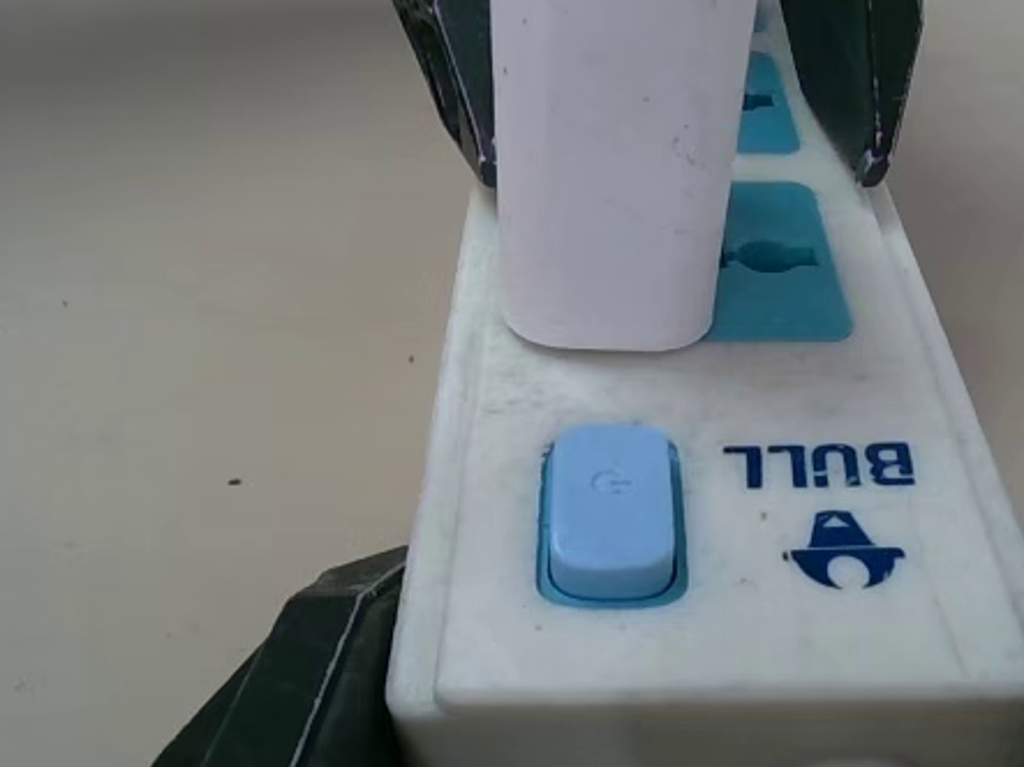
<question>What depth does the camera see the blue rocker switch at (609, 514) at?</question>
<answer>I'd say 7.8 cm.</answer>
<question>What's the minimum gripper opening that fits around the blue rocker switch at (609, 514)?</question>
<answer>Something like 1.2 cm.</answer>
